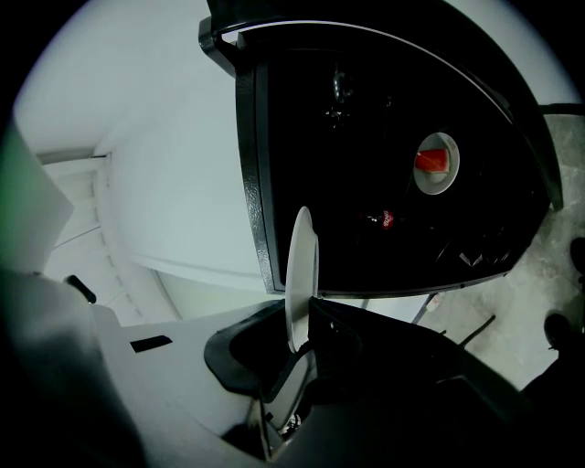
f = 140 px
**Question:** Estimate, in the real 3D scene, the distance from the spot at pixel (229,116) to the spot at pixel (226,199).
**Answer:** Straight line: 31.8 centimetres.

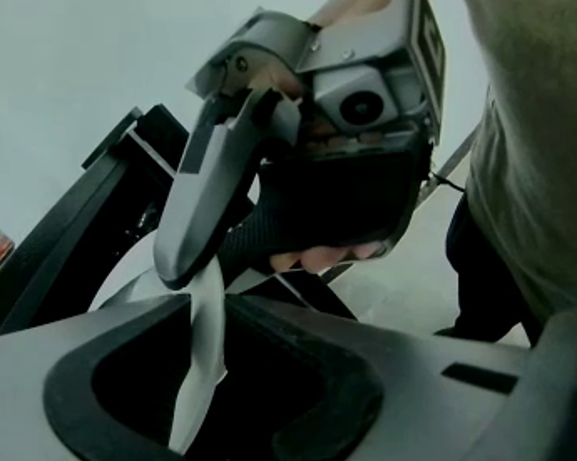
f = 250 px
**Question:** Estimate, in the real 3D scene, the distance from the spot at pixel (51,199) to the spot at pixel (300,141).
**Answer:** Straight line: 73.2 centimetres.

